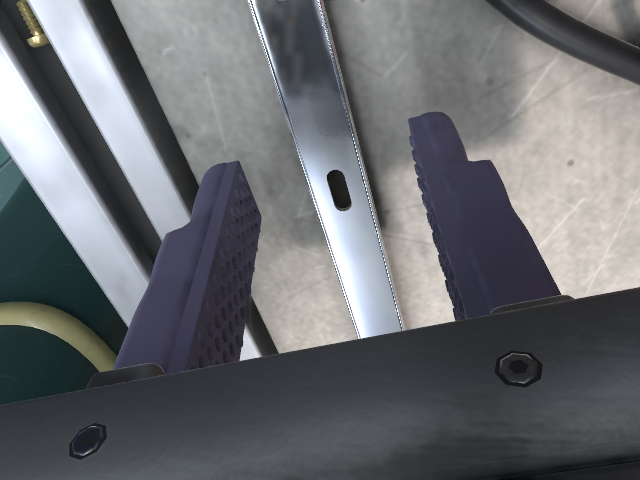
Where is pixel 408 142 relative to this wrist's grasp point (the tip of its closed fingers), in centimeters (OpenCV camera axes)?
(2.4, -1.0, 1.4)

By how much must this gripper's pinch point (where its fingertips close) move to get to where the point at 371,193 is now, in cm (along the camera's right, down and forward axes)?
(1.3, 0.4, 2.2)

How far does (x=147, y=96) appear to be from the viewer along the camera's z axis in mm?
165

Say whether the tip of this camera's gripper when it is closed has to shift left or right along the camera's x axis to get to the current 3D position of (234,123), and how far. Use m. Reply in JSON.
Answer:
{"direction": "left", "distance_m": 0.028}

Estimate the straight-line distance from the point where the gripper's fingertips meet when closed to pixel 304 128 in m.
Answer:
0.01

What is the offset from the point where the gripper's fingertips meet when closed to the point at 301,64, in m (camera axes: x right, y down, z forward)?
(-0.008, -0.026, -0.009)

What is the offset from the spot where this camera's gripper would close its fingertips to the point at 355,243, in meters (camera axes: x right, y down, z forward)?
(0.008, 0.020, 0.025)

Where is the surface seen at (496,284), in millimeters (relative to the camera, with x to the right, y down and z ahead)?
(27, 7, 86)

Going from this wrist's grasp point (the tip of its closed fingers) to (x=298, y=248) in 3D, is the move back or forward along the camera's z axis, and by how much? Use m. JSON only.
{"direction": "forward", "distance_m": 0.038}

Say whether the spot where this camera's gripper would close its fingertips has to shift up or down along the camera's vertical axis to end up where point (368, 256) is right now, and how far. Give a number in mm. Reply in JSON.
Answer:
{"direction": "down", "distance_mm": 24}

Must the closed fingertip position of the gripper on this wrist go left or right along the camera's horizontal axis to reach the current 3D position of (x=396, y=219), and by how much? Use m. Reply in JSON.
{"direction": "right", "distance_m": 0.022}

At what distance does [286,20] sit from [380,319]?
10.6 cm

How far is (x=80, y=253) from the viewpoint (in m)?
0.19

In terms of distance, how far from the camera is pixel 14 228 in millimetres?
596

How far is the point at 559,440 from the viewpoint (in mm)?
51

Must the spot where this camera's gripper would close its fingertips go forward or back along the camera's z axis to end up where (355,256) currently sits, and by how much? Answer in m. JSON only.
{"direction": "forward", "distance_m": 0.028}

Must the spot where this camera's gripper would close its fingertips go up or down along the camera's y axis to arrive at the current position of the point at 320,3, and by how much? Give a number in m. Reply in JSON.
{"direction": "up", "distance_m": 0.038}

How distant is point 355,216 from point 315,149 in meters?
0.03

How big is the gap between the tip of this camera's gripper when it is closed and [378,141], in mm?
23
